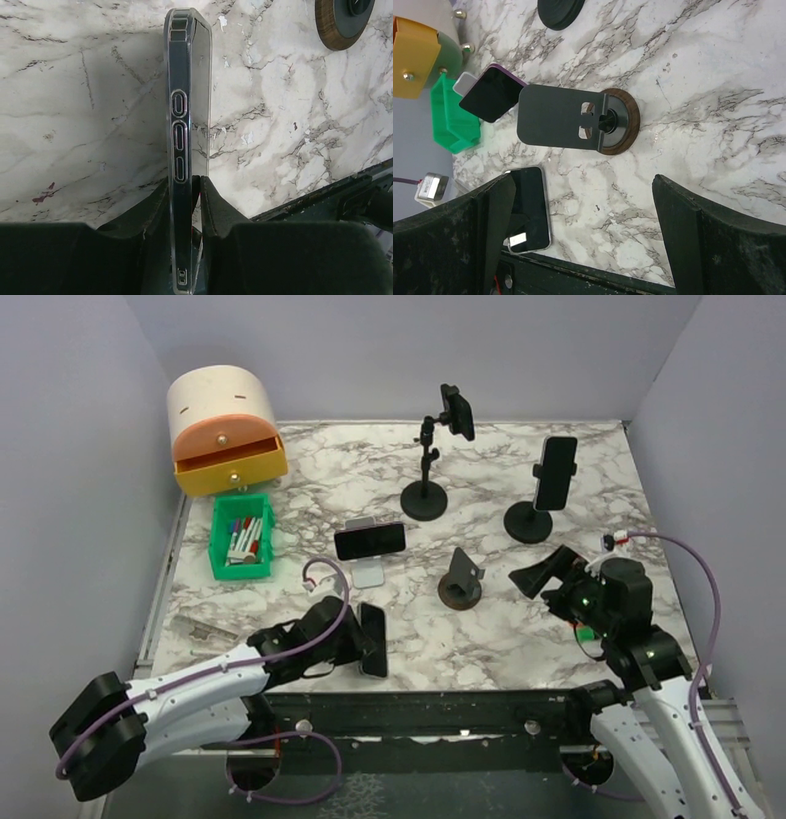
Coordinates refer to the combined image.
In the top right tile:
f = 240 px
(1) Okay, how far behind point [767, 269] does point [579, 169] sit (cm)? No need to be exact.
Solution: 33
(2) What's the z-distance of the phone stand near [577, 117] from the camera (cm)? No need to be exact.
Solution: 28
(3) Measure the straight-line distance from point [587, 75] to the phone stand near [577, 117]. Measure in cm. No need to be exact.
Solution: 12
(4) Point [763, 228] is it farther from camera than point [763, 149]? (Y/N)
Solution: N.
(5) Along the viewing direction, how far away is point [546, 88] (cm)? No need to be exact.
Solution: 26
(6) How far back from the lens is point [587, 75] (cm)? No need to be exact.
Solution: 37
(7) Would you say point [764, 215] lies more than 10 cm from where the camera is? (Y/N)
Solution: Y.
